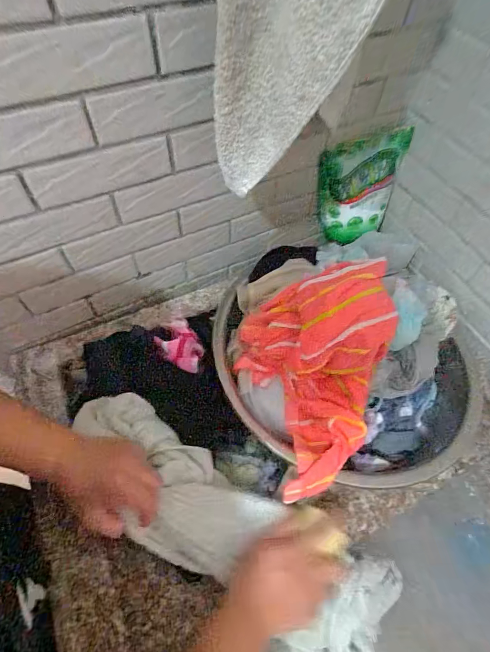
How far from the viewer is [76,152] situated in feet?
1.140

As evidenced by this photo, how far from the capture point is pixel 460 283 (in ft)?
1.778

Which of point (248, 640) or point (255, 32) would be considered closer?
point (255, 32)

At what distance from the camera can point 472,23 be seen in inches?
16.48

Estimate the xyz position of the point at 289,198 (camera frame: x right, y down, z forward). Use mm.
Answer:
(69, -196, 548)

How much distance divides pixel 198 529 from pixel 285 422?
0.509ft

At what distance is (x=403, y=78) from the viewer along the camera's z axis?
0.485 m

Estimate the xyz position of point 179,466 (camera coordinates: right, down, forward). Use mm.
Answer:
(-77, 166, 421)

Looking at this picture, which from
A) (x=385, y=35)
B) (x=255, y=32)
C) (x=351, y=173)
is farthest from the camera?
(x=351, y=173)

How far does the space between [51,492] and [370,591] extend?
0.419 m

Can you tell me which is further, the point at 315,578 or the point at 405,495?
the point at 405,495

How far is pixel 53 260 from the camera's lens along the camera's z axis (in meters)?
0.427

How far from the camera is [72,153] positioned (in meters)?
0.345

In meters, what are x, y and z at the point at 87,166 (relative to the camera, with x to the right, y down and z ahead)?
(-0.161, -0.163, 0.363)

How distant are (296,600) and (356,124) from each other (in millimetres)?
594

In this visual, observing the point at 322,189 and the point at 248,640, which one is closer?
the point at 248,640

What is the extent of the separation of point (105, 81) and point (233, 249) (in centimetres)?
30.4

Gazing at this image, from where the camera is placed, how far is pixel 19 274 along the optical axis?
1.379ft

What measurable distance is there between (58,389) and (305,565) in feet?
1.247

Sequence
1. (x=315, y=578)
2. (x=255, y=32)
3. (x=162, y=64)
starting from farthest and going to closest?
1. (x=315, y=578)
2. (x=162, y=64)
3. (x=255, y=32)

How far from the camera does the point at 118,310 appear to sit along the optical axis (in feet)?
1.808

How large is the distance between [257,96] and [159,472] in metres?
0.403

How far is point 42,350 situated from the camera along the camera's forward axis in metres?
0.519
